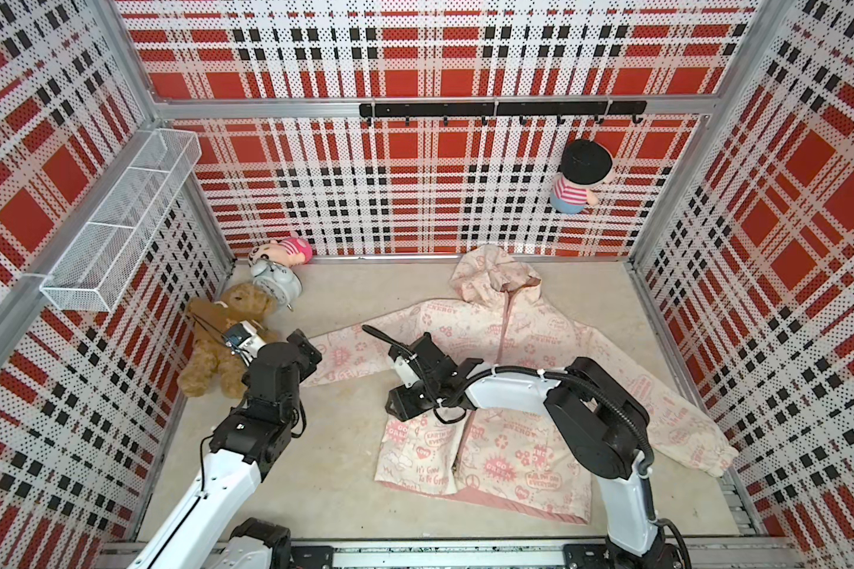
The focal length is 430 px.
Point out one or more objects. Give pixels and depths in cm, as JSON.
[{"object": "white wire mesh basket", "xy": [87, 275], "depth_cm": 69.3}, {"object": "black-haired striped doll", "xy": [584, 163], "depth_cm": 94.2}, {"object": "pink plush doll", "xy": [290, 251], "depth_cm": 117.7}]
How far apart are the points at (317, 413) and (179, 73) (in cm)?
75.6
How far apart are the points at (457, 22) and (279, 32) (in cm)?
33.6
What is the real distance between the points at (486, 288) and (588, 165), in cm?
35.8
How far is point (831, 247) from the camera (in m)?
0.693
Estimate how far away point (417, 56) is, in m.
0.855
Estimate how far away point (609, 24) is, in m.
0.810
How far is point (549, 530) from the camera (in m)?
0.797
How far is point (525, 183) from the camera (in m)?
1.108
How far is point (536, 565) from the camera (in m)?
0.763
